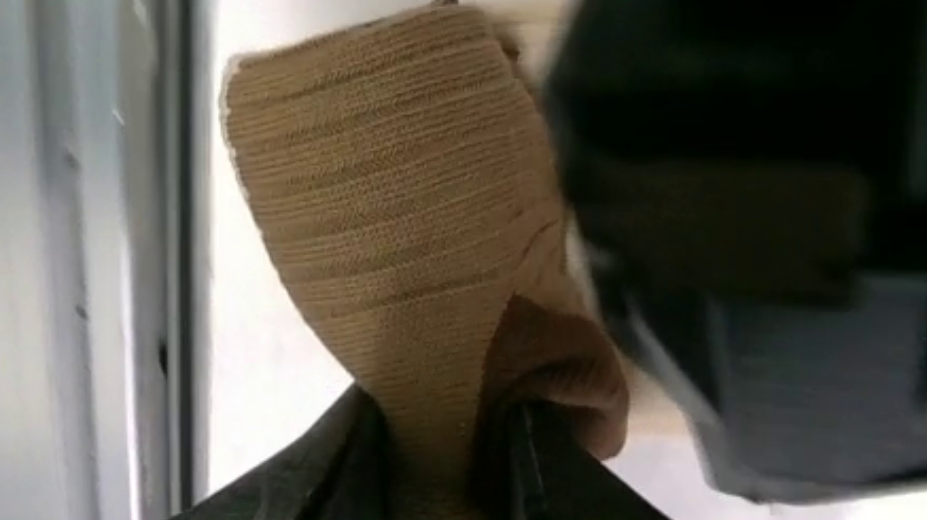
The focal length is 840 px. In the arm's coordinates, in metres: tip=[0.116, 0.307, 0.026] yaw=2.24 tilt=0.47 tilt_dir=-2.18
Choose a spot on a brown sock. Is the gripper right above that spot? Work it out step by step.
Brown sock: at (387, 139)
Going straight down, the gripper lands at: (452, 377)
Gap right in the picture ≈ -0.006 m
Gap up in the picture ≈ 0.048 m
Picture right, in the arm's axes = (cos(yaw), sin(yaw)) = (cos(2.24), sin(2.24)) = (-0.620, 0.784)
Picture up, in the arm's axes = (-sin(yaw), cos(yaw)) = (-0.784, -0.620)
Move = gap right * picture right + gap up * picture up = -0.006 * (-0.620, 0.784) + 0.048 * (-0.784, -0.620) = (-0.034, -0.034) m
Target = tip + move = (0.116, 0.307) + (-0.034, -0.034) = (0.082, 0.273) m
Distance to move = sqrt((-0.034)^2 + (-0.034)^2) = 0.048 m
Lined up (within 0.02 m)? 0.048 >= 0.02, so no
